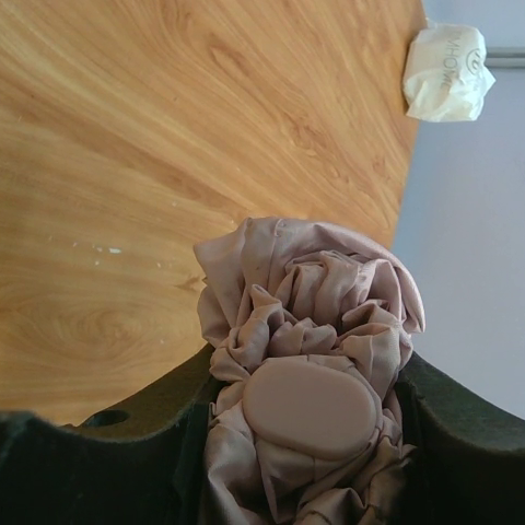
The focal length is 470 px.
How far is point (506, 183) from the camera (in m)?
0.803
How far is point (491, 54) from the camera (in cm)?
83.3
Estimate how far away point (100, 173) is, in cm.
24.9
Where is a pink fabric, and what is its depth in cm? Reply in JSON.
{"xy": [310, 298], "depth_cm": 11.0}
